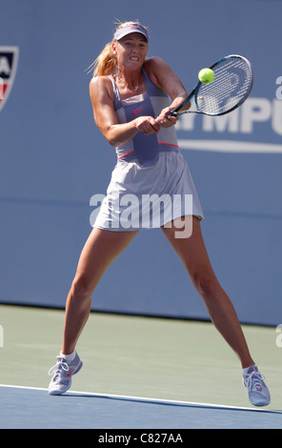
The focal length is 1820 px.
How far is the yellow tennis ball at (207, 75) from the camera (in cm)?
803.9
